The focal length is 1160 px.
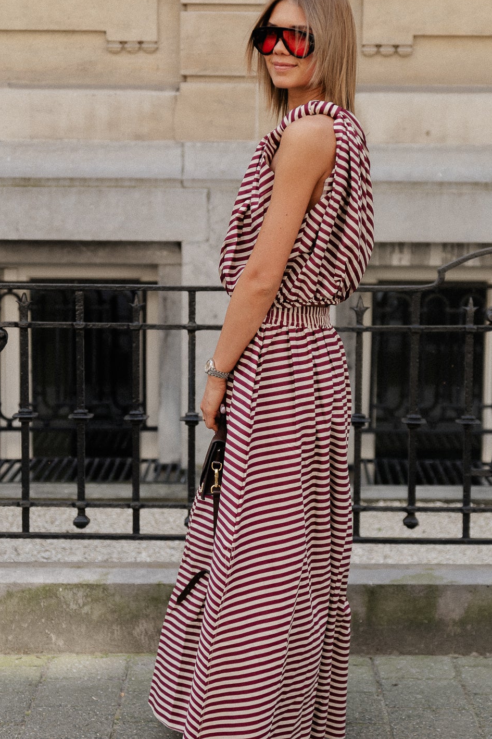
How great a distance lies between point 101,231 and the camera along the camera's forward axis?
6.78 metres

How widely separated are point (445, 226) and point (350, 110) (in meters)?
3.68

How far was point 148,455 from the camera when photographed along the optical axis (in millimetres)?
7308

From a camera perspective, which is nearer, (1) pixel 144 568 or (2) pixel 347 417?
(2) pixel 347 417

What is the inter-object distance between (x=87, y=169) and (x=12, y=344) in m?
1.19

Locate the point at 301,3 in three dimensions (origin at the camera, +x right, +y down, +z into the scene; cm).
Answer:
(15, -97, 304)

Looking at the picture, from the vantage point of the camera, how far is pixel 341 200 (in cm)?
305

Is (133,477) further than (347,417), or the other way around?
(133,477)

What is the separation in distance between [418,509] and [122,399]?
3.37 m

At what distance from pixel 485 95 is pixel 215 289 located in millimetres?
3699

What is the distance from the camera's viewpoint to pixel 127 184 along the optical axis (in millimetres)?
6750

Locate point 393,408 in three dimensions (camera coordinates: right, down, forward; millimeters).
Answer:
(924, 246, 7241)

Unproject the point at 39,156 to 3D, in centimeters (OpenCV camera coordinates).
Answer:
(-123, -127, 688)

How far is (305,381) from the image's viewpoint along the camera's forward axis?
3.17 m

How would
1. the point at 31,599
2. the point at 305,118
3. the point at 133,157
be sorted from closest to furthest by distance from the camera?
the point at 305,118 → the point at 31,599 → the point at 133,157

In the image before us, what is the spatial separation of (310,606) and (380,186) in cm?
396

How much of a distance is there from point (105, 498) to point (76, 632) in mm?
2373

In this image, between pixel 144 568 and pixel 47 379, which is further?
pixel 47 379

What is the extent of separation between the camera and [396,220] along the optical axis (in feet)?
22.1

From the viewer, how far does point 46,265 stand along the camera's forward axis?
7.11 meters

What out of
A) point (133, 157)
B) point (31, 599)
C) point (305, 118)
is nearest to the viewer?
point (305, 118)

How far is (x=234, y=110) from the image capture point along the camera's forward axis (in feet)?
22.6

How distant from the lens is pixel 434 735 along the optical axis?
3.59m
